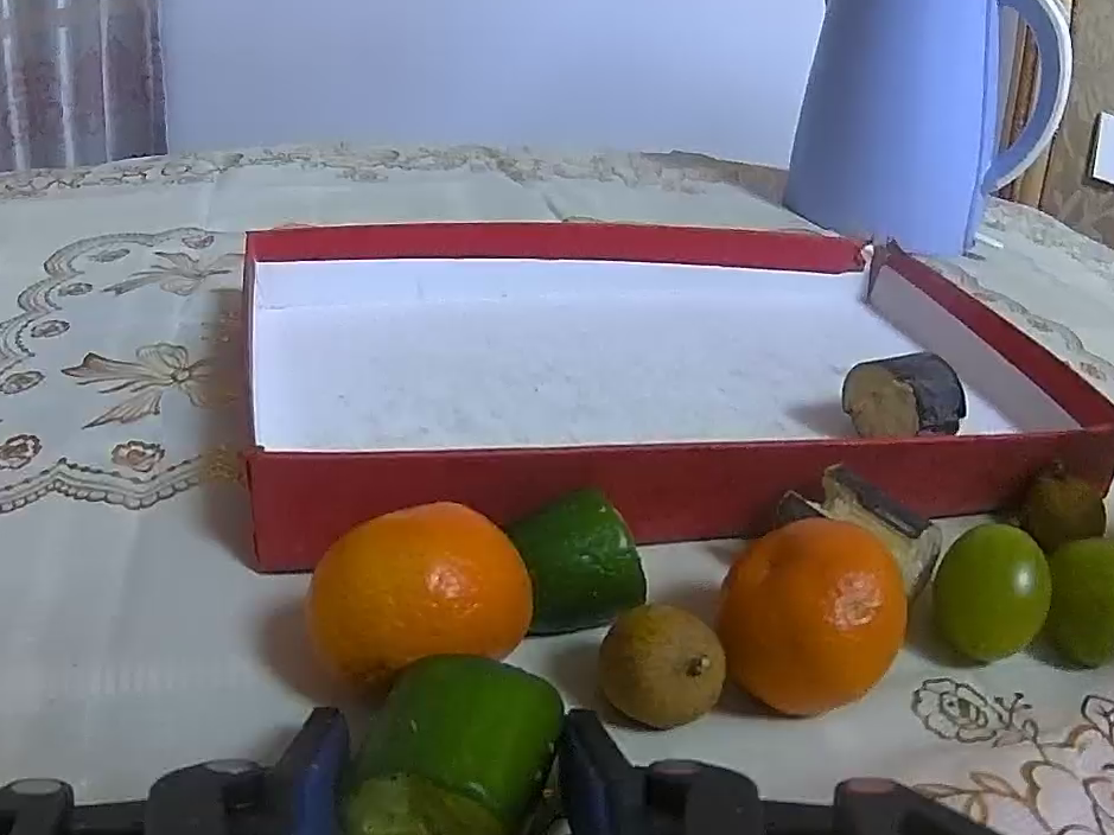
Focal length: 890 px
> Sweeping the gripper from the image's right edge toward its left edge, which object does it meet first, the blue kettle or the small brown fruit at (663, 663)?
The blue kettle.
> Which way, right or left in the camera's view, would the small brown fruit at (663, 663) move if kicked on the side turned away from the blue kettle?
Right.
